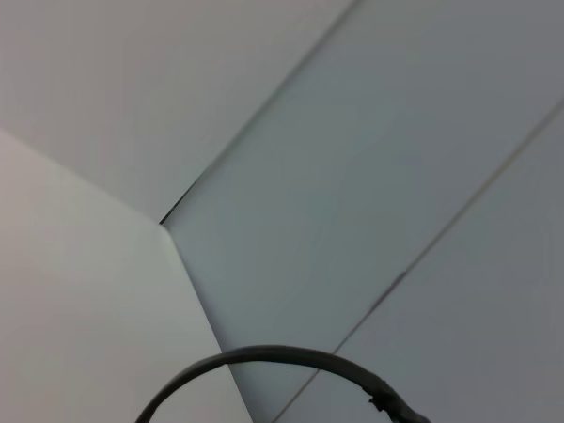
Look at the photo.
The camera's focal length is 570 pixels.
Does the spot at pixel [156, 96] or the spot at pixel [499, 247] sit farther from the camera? the spot at pixel [156, 96]
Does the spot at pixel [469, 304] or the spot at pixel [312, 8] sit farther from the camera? the spot at pixel [312, 8]
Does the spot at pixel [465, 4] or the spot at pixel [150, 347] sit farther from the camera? the spot at pixel [465, 4]
